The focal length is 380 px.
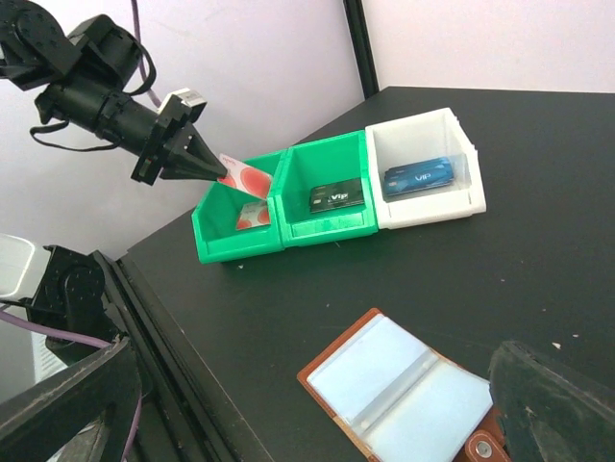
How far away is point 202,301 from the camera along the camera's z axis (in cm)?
48.7

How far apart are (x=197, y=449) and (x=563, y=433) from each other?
0.33 m

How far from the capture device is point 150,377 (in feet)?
1.32

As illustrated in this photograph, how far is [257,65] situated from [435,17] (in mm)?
366

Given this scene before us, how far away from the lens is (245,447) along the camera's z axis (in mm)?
316

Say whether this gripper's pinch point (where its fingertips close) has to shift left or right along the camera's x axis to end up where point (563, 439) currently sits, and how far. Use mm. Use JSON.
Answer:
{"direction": "right", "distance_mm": 47}

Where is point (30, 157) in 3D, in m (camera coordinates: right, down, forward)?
(-0.434, -0.119, 0.591)

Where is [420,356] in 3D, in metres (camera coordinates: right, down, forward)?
(0.100, 0.106, 0.321)

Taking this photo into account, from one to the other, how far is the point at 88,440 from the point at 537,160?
57.1cm

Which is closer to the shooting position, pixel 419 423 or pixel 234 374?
pixel 419 423

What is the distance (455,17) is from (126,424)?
2.718ft

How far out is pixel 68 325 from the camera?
369 millimetres

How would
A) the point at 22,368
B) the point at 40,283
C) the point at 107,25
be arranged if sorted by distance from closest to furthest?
the point at 40,283
the point at 107,25
the point at 22,368

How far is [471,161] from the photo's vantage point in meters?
0.42

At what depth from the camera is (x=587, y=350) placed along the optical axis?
0.29 m

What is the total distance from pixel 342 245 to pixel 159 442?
0.953 feet

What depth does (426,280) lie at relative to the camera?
15.61 inches

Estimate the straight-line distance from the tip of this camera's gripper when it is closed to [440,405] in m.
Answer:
0.23

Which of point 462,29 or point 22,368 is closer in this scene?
point 22,368

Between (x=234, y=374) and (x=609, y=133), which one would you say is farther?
(x=609, y=133)

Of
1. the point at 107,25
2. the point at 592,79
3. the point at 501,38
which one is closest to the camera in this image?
the point at 107,25

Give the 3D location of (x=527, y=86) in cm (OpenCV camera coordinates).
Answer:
(40.5, -26.4, 67.4)

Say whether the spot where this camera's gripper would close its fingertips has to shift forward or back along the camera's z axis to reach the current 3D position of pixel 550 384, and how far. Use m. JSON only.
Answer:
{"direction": "back", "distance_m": 0.024}

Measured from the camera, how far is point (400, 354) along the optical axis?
327 mm

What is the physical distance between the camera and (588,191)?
0.42 m

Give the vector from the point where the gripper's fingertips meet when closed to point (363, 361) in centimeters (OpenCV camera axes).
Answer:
(5.1, 8.2, 23.9)

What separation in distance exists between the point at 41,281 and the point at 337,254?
1.037 ft
